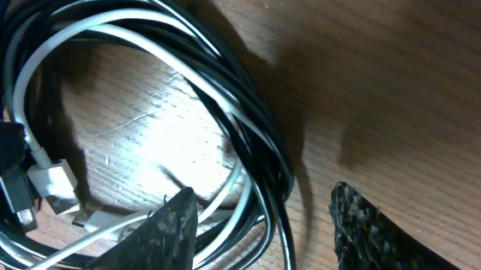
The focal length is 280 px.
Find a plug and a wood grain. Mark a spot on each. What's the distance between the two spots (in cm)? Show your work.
Plug: pixel (53, 180), depth ≈ 11.5 cm
Wood grain: pixel (381, 45), depth ≈ 9.5 cm
Offset across the image ≈ 13.8 cm
Depth offset = 11.5 - 9.5 = 2.0 cm
Straight-line distance = sqrt(offset across the image^2 + depth offset^2) = sqrt(13.8^2 + 2.0^2) = 13.9 cm
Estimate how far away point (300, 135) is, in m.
0.107
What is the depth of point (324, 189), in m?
0.113
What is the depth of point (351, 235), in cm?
8.6
